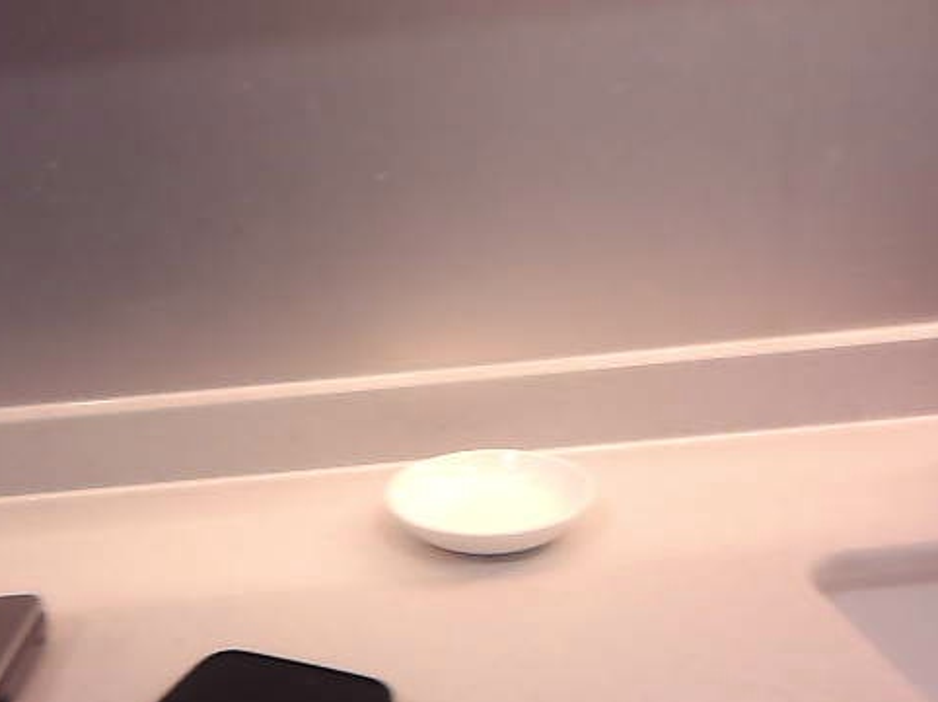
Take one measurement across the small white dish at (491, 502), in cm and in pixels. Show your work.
True span ~ 9.9 cm
Edges: (386, 502), (592, 502)
Apparent span = 592 - 386 = 206 px
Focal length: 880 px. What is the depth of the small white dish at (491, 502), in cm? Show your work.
Distance from the camera = focal length * true span / apparent span = 880 * 9.9 / 206 = 42.3 cm
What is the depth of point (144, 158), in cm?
48.1
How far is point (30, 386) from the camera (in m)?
0.53
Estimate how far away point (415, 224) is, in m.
0.50
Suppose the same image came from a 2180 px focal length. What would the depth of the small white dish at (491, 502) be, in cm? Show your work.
Distance from the camera = focal length * true span / apparent span = 2180 * 9.9 / 206 = 104.8 cm
